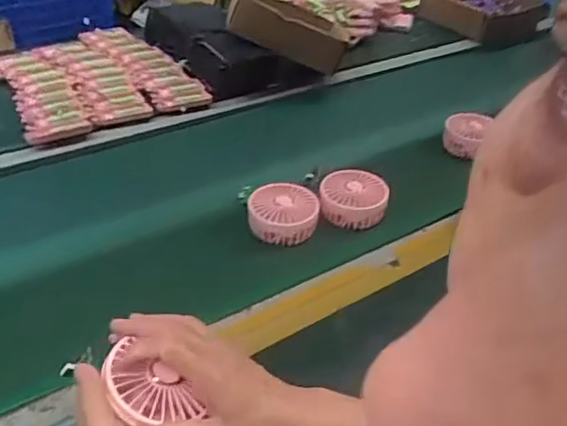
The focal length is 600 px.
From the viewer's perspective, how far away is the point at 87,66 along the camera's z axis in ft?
3.615

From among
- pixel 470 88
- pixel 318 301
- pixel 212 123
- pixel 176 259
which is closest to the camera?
pixel 318 301

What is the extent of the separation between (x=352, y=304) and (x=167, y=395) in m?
0.262

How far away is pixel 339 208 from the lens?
75.5 centimetres

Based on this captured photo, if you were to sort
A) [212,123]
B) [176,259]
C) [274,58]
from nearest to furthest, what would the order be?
[176,259] → [212,123] → [274,58]

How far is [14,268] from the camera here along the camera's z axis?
0.697 meters

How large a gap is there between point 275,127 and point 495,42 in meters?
0.632

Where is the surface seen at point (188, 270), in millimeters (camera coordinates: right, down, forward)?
(-117, 71, 745)

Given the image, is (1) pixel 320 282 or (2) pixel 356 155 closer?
(1) pixel 320 282

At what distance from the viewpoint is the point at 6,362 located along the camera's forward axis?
71.6 centimetres

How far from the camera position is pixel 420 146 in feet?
3.077

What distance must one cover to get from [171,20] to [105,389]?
3.039 feet

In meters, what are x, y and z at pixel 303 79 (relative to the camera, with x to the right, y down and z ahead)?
(0.038, -0.252, 1.144)

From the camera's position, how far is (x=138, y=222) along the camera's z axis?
803 millimetres

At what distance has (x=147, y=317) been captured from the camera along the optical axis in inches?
19.19

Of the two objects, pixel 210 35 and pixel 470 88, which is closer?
pixel 210 35

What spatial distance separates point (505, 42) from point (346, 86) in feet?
1.542

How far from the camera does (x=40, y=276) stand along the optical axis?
0.694 meters

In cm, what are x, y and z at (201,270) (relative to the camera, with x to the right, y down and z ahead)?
(-10.1, 7.0, 74.7)

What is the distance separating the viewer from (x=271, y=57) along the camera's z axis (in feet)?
3.475

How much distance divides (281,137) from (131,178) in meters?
0.263

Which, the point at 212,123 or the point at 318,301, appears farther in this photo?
the point at 212,123

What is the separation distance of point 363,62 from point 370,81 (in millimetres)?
64
